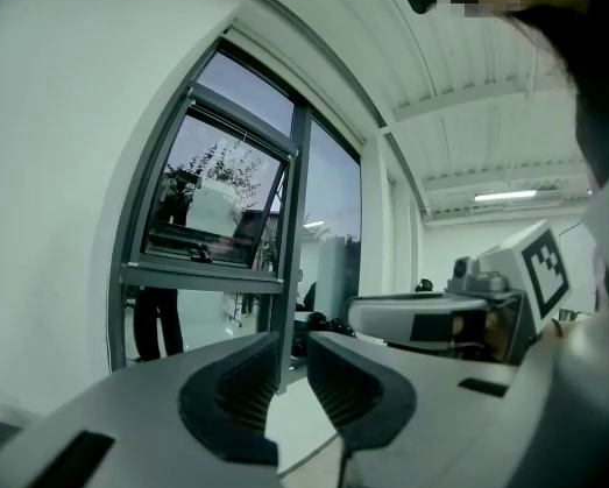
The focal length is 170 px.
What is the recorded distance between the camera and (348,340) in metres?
0.093

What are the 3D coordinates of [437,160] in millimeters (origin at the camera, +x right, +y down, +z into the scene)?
(2053, -1278, 2217)

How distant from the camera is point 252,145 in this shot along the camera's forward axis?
860mm

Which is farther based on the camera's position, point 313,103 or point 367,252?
point 367,252

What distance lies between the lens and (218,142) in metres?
0.725

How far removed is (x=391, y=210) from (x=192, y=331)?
2625 mm

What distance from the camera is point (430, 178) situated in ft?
8.914

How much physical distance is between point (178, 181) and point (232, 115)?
43.8cm

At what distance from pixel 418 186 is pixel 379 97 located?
6.334ft

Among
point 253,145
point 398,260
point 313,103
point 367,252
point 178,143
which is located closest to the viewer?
point 178,143

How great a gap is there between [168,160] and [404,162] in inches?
108.40

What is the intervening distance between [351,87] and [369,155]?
0.690m

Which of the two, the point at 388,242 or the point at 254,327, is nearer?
the point at 254,327

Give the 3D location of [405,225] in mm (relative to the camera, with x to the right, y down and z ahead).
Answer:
(1406, -257, 2269)

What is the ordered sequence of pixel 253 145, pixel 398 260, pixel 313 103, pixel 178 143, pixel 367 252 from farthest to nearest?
pixel 398 260
pixel 367 252
pixel 313 103
pixel 253 145
pixel 178 143

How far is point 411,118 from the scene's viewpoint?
1.423 metres

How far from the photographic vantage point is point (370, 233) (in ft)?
5.101

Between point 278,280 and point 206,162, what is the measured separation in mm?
688

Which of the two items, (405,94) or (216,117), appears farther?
(405,94)

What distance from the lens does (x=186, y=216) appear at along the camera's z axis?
24.91 inches

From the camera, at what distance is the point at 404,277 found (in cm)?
213.9

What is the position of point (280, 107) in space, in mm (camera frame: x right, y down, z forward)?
(-178, -1077, 1171)

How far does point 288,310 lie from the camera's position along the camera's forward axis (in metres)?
0.910
